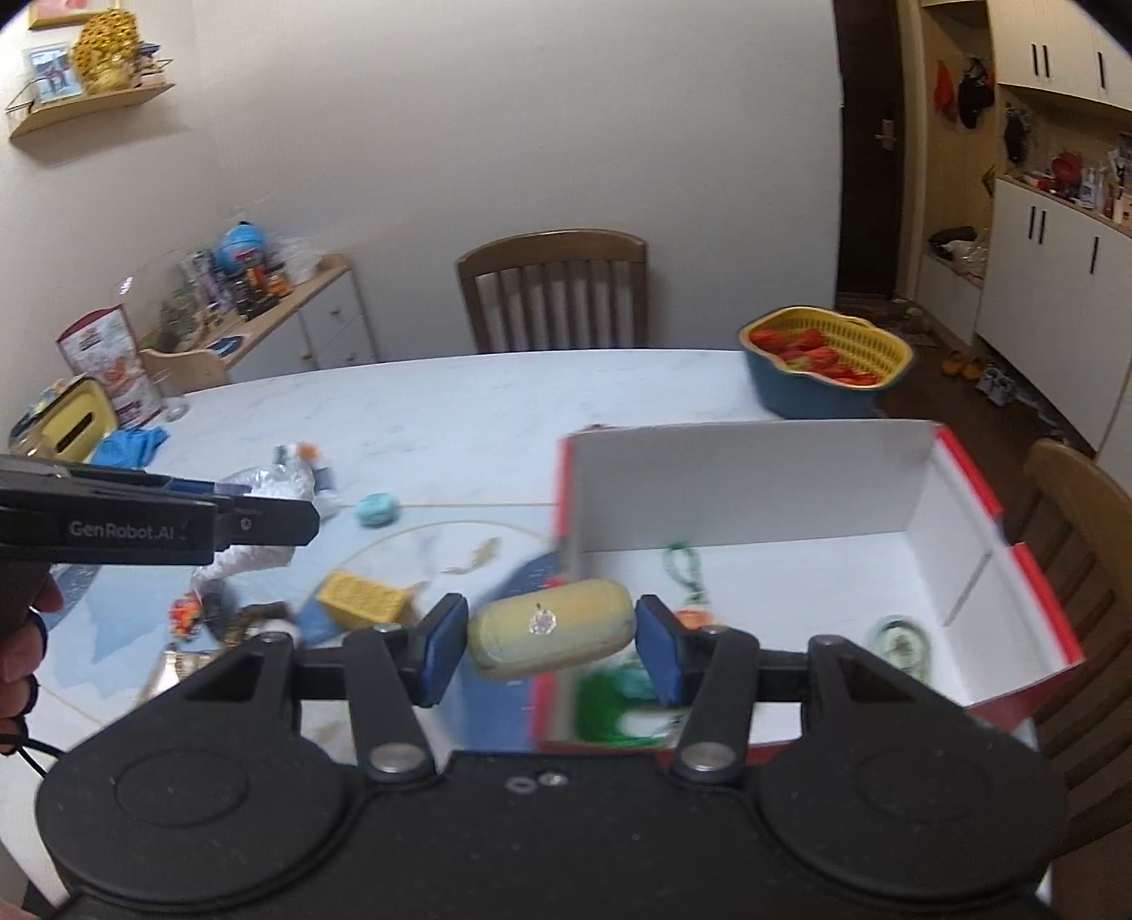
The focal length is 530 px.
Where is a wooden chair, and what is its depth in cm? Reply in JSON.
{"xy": [556, 290], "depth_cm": 125.6}
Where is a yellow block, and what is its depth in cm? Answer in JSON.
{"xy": [364, 602], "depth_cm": 35.2}
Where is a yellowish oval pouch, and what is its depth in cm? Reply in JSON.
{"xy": [550, 635], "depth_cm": 13.5}
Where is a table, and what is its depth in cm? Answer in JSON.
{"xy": [494, 410], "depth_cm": 59.0}
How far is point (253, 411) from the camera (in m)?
0.691
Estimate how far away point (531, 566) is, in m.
0.404
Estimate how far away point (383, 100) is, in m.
0.981
